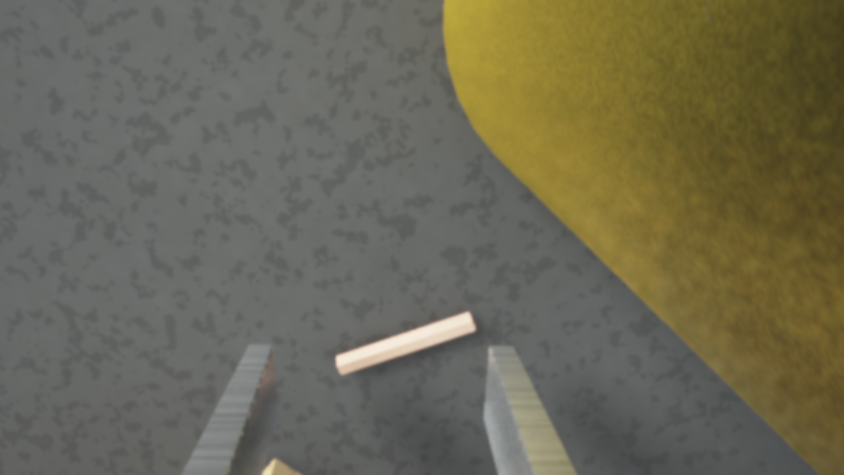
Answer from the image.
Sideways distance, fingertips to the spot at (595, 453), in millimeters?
59 to the right

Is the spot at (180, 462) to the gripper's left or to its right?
left

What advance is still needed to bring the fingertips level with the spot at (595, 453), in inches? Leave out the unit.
0.9

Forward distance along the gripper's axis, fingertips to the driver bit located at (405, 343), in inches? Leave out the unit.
0.8

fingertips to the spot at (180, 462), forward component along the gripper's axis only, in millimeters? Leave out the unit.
24

